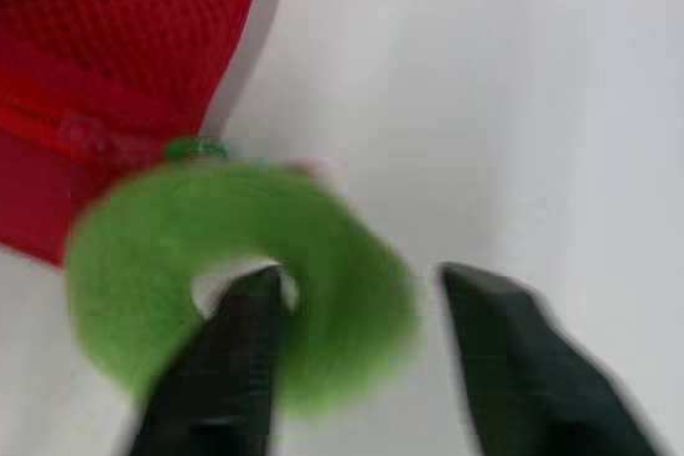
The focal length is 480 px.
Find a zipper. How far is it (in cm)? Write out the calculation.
Pixel: (20, 108)
Edges: (21, 137), (42, 88)
Size in pixels = sqrt((42 - 21)**2 + (137 - 88)**2) = 53 px
Actual size ~ 1.5 cm
Depth = focal length * actual size / size in pixels = 480 * 1.5 / 53 = 13.6 cm
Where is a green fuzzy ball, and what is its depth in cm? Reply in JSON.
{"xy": [175, 222], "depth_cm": 10.4}
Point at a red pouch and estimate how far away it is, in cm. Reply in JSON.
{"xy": [58, 73], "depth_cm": 13.5}
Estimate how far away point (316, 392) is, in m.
0.102
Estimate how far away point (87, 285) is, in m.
0.103
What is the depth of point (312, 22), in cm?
17.2
